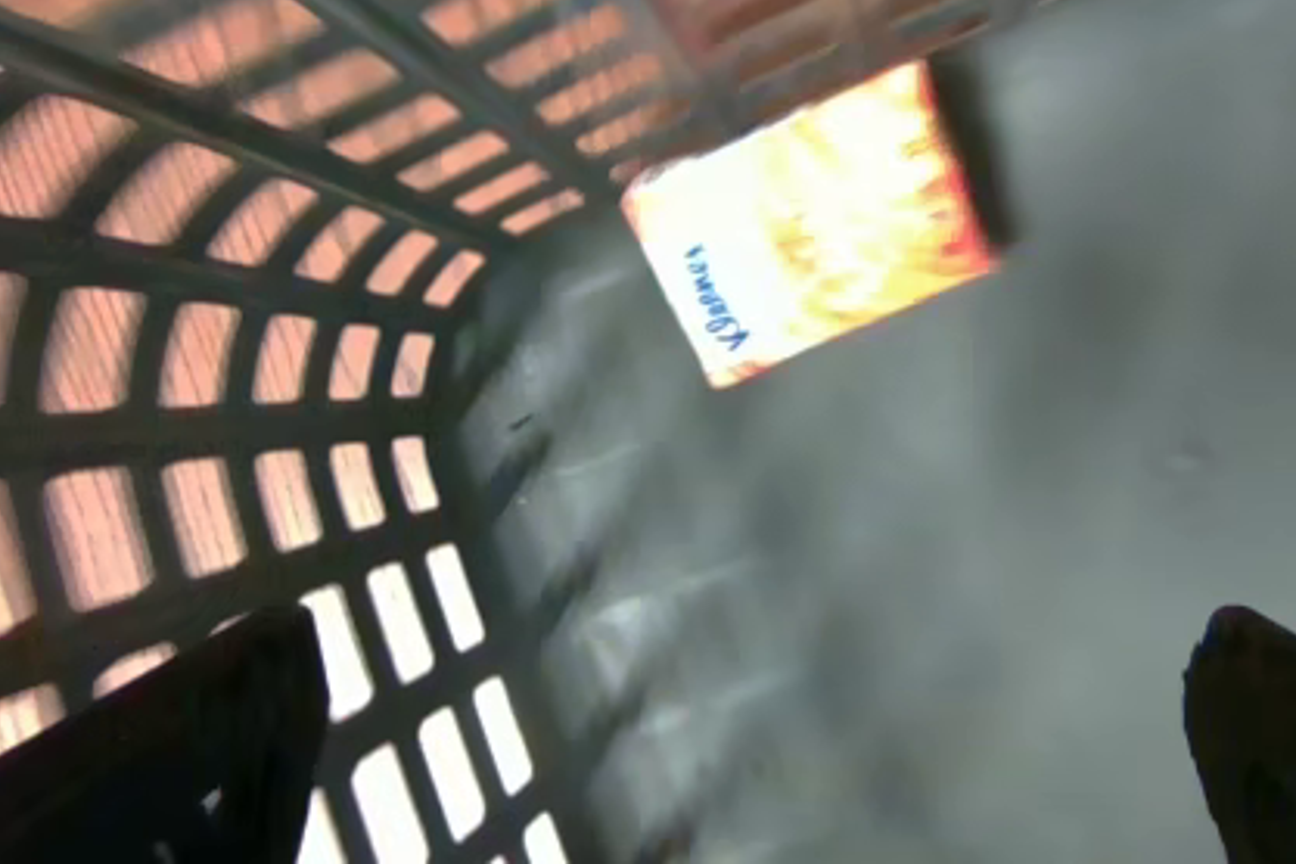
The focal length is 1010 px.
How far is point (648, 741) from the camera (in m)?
0.257
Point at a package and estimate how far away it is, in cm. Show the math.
Position in the image: (812, 225)
Edge pixels: (662, 290), (960, 164)
Span in pixels = √((960 - 662)² + (290 - 164)²) = 324 px
Real span ≈ 7.3 cm
Distance = focal length × real span / span in pixels = 1010 × 7.3 / 324 = 22.8 cm
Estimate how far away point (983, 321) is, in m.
0.250
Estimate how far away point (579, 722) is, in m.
0.259
